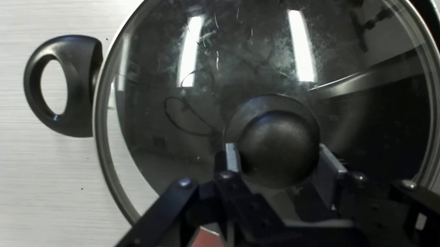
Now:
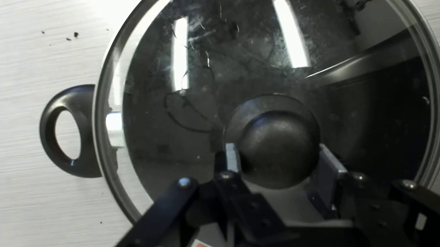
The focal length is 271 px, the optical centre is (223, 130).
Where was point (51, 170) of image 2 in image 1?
[35, 127]
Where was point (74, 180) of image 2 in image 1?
[57, 140]
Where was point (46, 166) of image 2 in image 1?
[29, 122]
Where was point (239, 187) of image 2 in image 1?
on the gripper
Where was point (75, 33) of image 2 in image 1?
out of view
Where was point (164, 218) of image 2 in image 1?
on the gripper
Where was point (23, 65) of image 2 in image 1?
[16, 9]
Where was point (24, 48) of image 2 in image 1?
out of view
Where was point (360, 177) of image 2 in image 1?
on the gripper
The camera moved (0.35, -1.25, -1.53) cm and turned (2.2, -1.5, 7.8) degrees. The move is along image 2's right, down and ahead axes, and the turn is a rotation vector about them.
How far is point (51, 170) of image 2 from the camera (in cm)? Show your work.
Match in image 1: (35, 127)
Lens distortion: small
Without the rotation = (35, 127) rotated by (-2.2, 1.5, -7.8) degrees = (47, 162)
Shift in y = 162 - 170 = -8 px, too small to triangulate
Depth by eye ≈ 36.4 cm
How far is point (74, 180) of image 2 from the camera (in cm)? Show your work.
Match in image 1: (57, 140)
Lens distortion: small
Without the rotation = (57, 140) rotated by (-2.2, 1.5, -7.8) degrees = (70, 172)
Shift in y = 172 - 180 = -8 px, too small to triangulate
Depth by eye ≈ 36.4 cm
